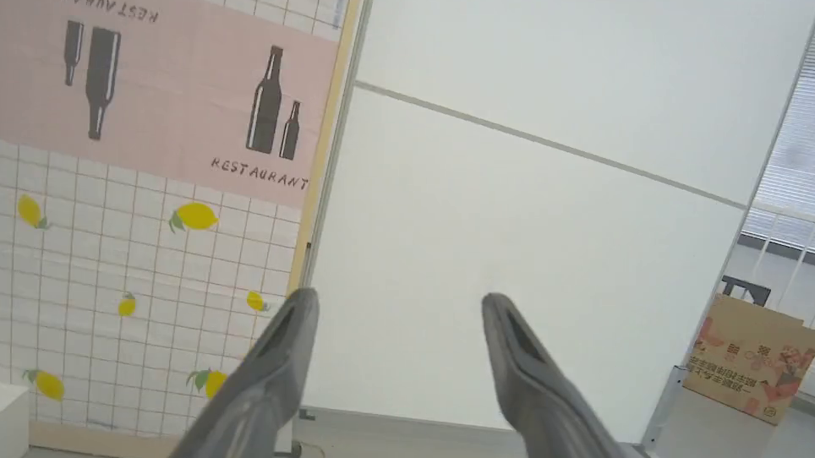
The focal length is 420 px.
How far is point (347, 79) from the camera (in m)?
0.899
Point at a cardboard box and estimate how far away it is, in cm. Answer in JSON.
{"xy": [754, 358], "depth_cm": 186.1}
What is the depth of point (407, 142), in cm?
95.9
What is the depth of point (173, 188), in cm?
76.0
